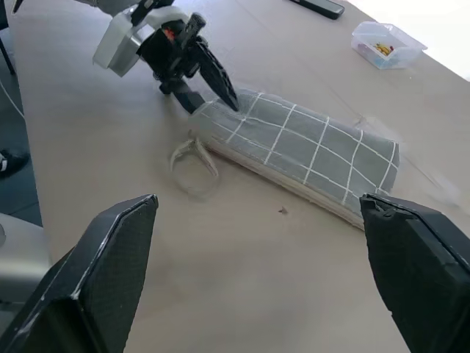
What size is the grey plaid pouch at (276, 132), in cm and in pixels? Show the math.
Physical size: about 21.0 cm
Endpoints: (214, 100), (389, 191)
Size in pixels = sqrt((389 - 214)^2 + (191 - 100)^2) = 197 px
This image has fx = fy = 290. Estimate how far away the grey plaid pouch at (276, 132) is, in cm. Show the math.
Distance = focal length * physical size / size in pixels = 290 * 21.0 / 197 = 30.9 cm
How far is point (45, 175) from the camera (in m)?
0.233
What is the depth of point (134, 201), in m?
0.087
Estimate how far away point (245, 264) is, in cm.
21.9
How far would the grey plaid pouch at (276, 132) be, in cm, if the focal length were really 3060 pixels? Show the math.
Distance = focal length * physical size / size in pixels = 3060 * 21.0 / 197 = 326.2 cm
